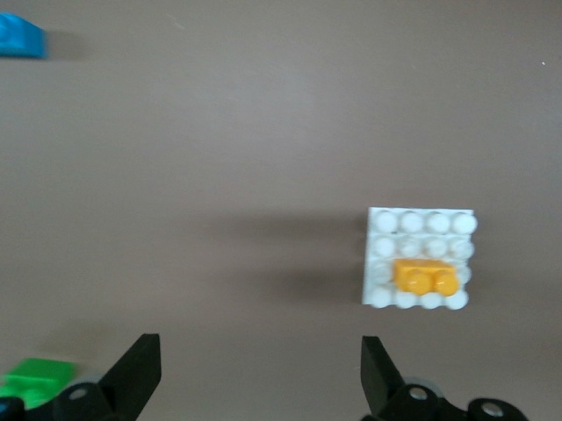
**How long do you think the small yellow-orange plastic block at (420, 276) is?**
Lengthwise, the small yellow-orange plastic block at (420, 276) comes in at around 69mm.

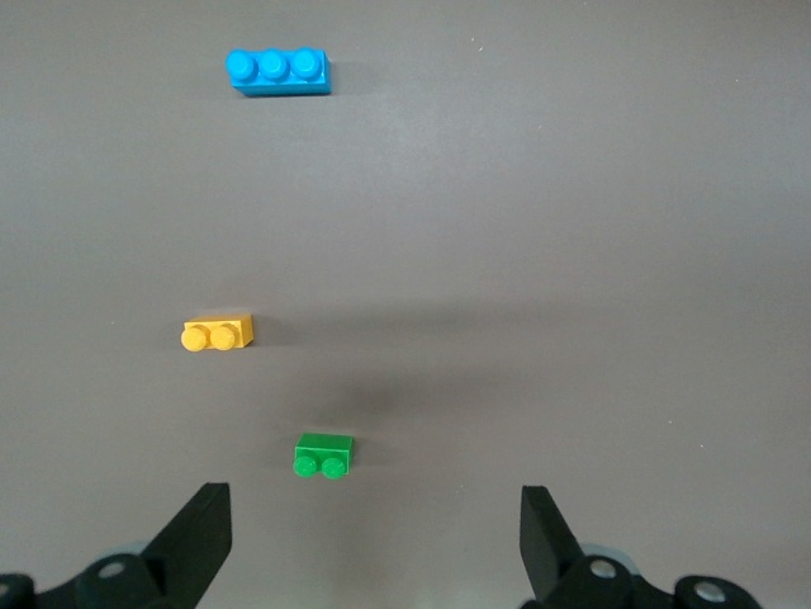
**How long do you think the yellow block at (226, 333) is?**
Lengthwise, the yellow block at (226, 333) comes in at around 75mm.

